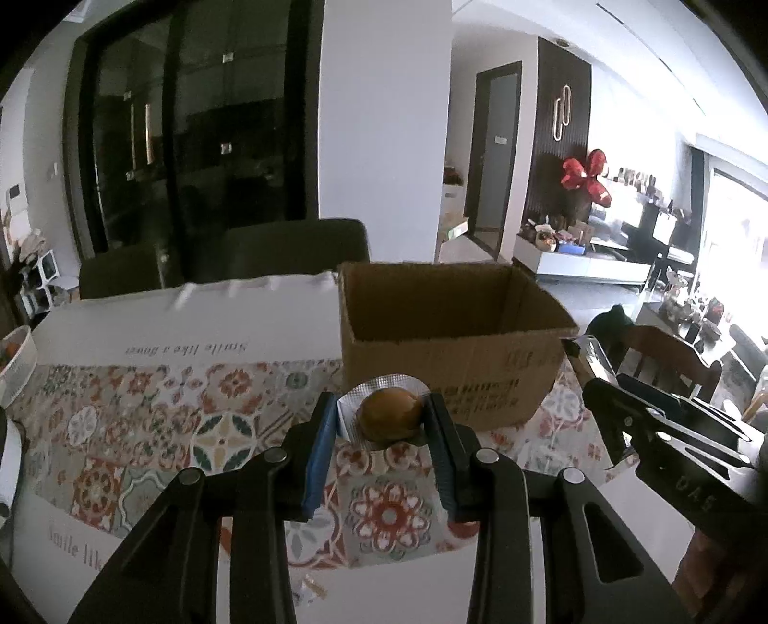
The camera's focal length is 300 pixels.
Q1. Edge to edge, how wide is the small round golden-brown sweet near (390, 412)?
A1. about 0.025 m

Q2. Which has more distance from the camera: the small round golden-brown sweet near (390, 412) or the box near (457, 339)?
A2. the box

